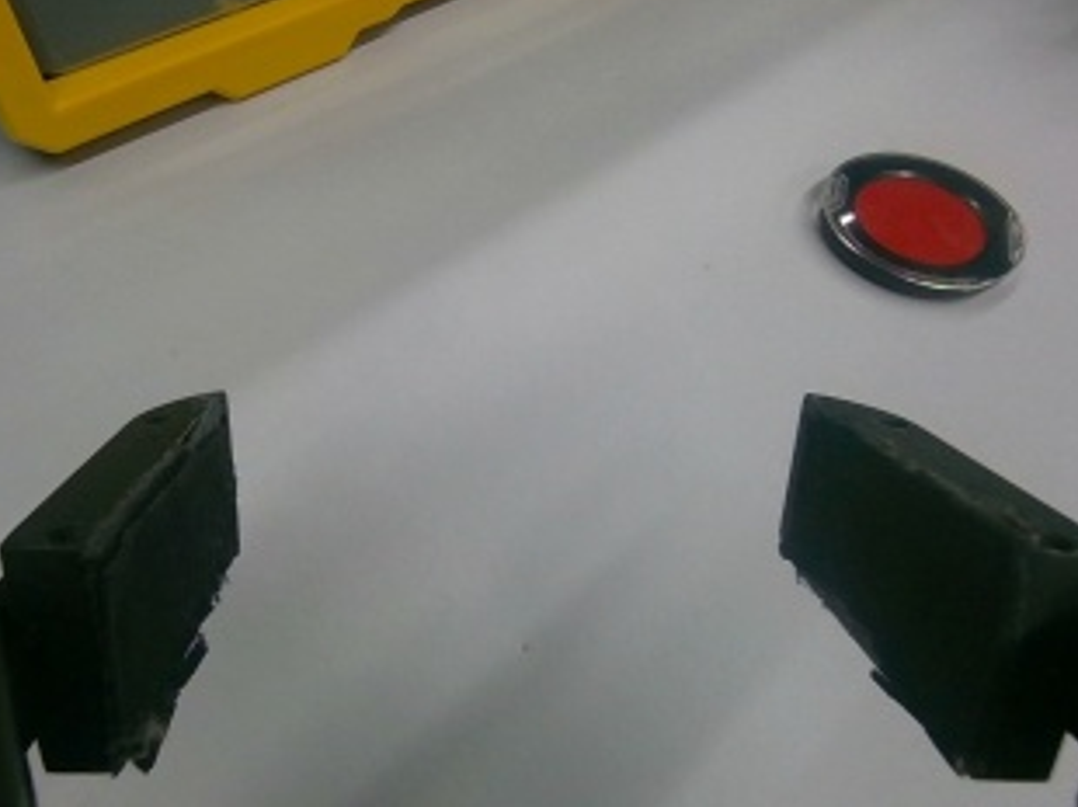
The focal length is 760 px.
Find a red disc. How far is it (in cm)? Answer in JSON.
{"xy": [923, 224], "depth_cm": 24.3}
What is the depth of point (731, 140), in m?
0.279
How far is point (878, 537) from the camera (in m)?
0.082
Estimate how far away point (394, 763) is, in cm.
15.8
